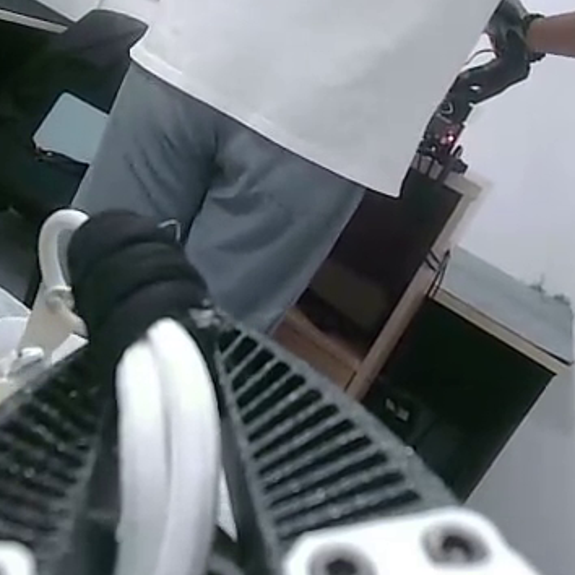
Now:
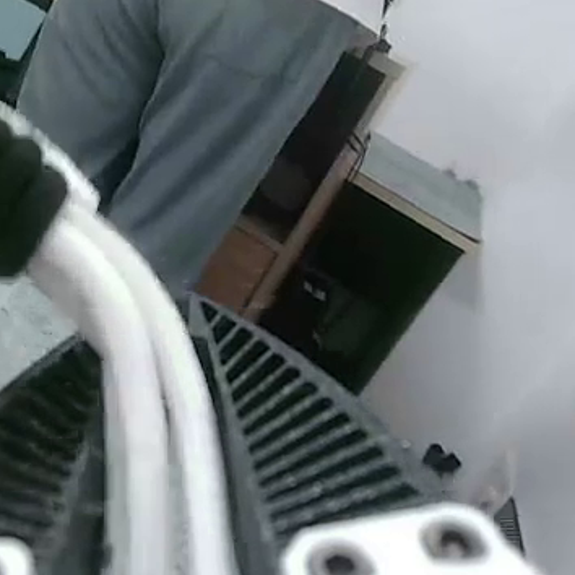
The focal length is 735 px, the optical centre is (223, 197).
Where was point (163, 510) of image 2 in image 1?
moved
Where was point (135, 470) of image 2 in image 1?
moved
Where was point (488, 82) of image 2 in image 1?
[573, 195]
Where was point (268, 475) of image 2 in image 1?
on the gripper
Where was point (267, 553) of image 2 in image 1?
on the gripper
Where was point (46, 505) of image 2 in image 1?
on the gripper
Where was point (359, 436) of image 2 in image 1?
on the gripper
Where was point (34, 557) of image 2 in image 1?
on the gripper
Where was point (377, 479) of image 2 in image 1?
on the gripper
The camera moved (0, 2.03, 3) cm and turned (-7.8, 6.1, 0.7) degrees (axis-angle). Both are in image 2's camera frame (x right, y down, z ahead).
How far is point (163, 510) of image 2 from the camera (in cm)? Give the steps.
Match in image 1: it moved, so can't triangulate
Estimated depth ≈ 9.3 cm
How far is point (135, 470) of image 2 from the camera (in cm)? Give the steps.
Match in image 1: it moved, so can't triangulate
Estimated depth ≈ 9.5 cm
